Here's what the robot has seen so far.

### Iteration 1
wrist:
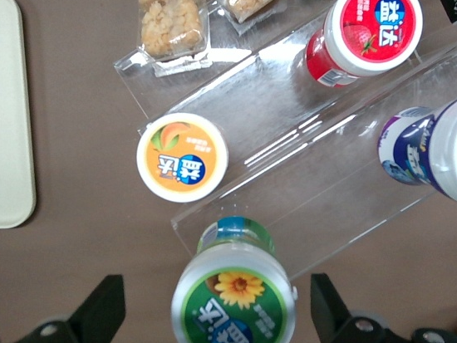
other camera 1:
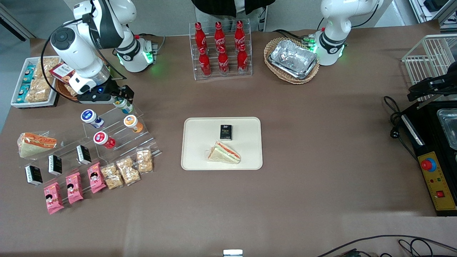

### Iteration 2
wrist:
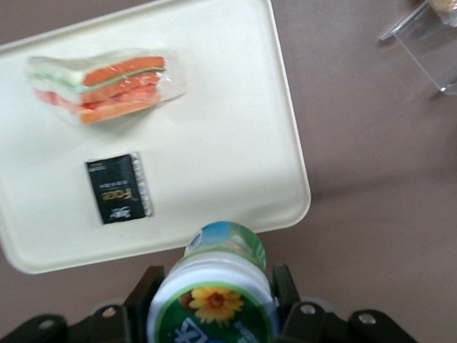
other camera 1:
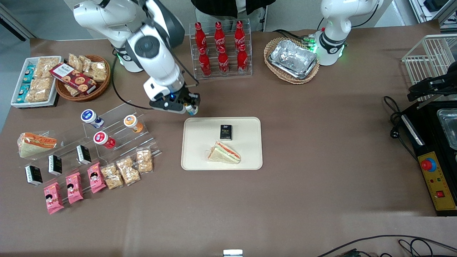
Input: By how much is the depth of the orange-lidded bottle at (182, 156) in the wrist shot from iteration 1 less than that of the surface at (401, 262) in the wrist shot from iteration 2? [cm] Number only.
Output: 17

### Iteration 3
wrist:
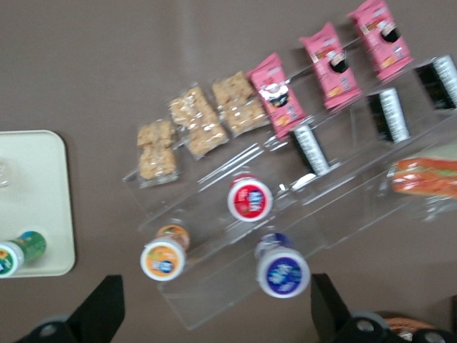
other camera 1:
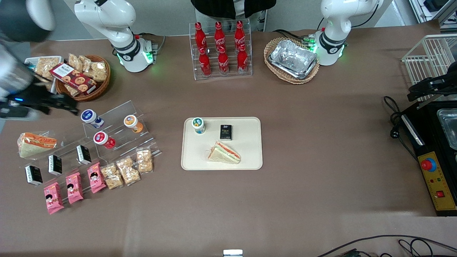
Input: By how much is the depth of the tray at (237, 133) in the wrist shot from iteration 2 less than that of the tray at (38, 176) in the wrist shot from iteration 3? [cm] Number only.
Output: 23
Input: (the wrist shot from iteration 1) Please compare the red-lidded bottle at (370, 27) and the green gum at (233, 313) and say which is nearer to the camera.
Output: green gum
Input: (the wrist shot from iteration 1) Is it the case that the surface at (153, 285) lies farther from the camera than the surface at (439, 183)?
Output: yes
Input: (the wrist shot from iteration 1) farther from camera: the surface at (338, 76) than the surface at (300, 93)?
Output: no
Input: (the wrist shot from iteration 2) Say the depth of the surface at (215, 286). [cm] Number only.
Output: 12
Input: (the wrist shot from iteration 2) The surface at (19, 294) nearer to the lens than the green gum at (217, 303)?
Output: no
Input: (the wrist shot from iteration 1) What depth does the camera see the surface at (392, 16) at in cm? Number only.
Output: 18
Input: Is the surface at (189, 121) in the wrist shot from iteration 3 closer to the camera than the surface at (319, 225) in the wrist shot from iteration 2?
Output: no
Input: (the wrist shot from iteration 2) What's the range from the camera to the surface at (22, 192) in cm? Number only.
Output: 40
